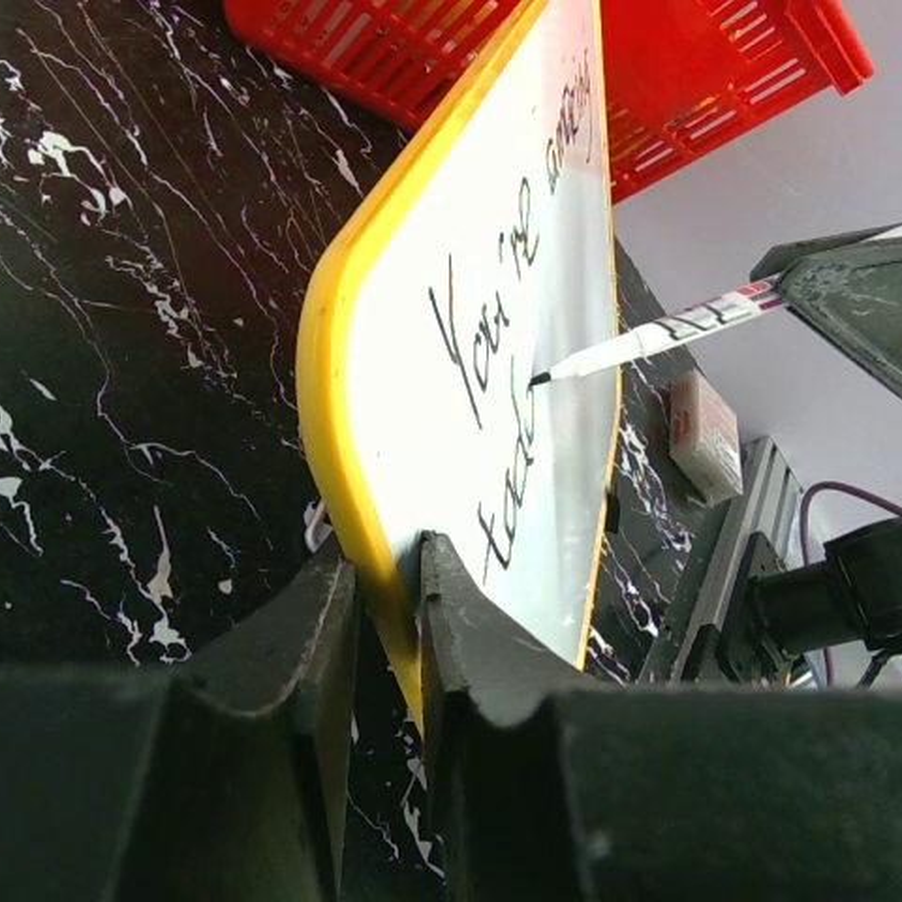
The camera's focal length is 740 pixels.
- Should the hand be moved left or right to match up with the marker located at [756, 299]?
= right
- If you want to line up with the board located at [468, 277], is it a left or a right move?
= right
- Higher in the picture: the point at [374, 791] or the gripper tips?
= the gripper tips
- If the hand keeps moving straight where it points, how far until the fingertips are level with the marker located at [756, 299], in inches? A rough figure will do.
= 4
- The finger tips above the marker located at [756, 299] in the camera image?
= no
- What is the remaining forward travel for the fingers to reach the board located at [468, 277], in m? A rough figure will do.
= 0.06
